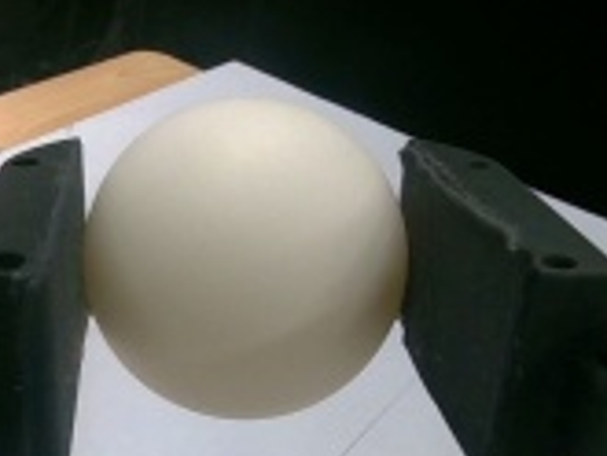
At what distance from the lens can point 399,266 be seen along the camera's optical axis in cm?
11.4

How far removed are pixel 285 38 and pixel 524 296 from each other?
152.8 centimetres

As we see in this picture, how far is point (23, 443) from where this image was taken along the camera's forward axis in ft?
0.270

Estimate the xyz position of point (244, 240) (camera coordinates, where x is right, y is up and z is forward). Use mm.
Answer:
(-8, -2, 103)

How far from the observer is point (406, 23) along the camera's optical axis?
1350mm

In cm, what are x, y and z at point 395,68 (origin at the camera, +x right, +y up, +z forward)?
(14.7, 26.6, 138.7)

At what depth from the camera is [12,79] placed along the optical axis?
2083 mm

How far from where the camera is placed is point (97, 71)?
689mm

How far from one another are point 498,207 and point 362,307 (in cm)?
2.2

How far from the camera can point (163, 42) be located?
168.5cm

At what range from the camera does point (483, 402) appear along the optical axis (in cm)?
9.2

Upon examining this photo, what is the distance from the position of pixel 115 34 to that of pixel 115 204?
164.2 centimetres

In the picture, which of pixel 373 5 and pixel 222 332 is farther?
pixel 373 5

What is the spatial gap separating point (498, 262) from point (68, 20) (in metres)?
1.898

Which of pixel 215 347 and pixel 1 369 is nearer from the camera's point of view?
pixel 1 369

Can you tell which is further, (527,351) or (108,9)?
(108,9)

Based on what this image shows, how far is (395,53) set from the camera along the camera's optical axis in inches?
54.37
